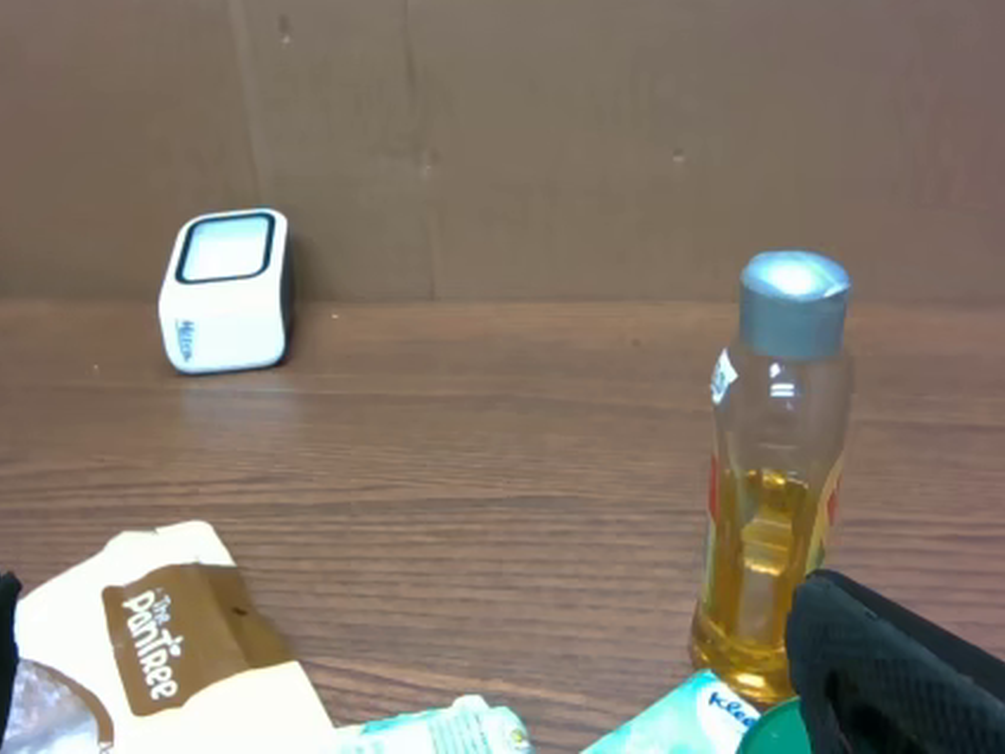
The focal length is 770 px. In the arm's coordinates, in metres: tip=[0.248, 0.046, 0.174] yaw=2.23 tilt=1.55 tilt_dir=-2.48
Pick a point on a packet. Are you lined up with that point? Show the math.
Packet: pixel (159, 672)
Where the gripper would land if lowered straight down: below the image
Gap right in the image ≈ -0.121 m
Gap up in the image ≈ 0.141 m
Image right, in the arm's axes = (cos(yaw), sin(yaw)) = (cos(2.23), sin(2.23)) = (-0.612, 0.790)
Image up, in the arm's axes = (-sin(yaw), cos(yaw)) = (-0.790, -0.612)
Move = gap right · image right + gap up · image up = -0.121 · (-0.612, 0.790) + 0.141 · (-0.790, -0.612) = (-0.037, -0.182) m
Target = tip + move = (0.248, 0.046) + (-0.037, -0.182) = (0.211, -0.136) m
Length of the move = √((-0.037)² + (-0.182)²) = 0.186 m
Lined up (within 0.02 m)? 0.186 ≥ 0.02, so no
